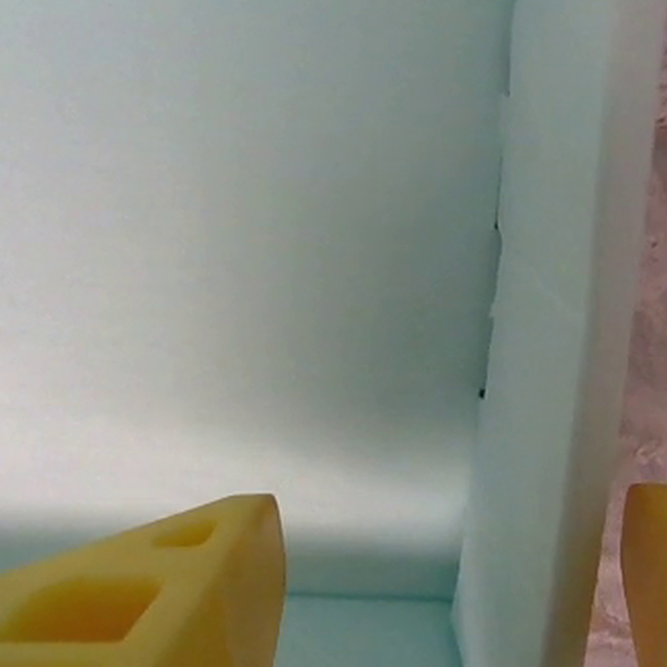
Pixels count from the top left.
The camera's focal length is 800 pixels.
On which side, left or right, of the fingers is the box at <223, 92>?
left

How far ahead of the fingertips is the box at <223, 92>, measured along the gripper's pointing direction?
43 mm

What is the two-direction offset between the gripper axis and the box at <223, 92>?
left by 33 mm / up by 40 mm

